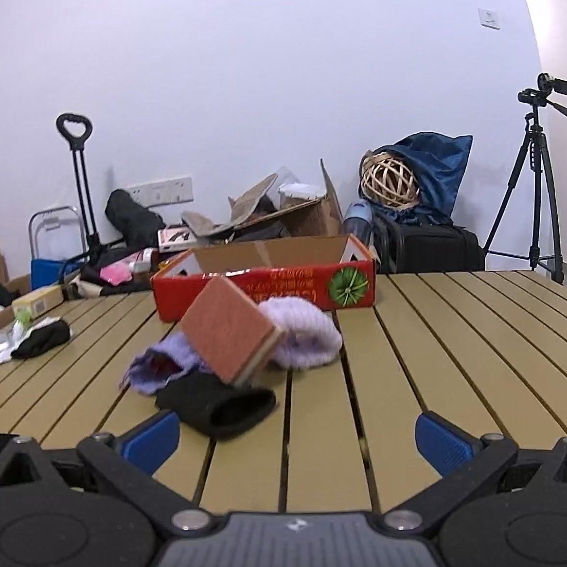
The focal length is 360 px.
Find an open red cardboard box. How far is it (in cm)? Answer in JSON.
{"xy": [269, 282], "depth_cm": 51.0}
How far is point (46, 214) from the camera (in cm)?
117.9
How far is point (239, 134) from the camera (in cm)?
111.1
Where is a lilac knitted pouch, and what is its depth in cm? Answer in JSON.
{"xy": [301, 335], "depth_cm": 36.2}
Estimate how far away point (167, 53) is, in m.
0.97
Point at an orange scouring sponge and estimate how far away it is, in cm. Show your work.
Location: (228, 329)
Edges: (203, 361), (256, 303)
Size in pixels = √((256 - 203)² + (361 - 303)²) = 79 px
Physical size ≈ 7.5 cm
Distance = focal length · physical size / size in pixels = 360 · 7.5 / 79 = 34.2 cm
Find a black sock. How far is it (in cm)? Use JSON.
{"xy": [221, 403], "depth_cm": 28.4}
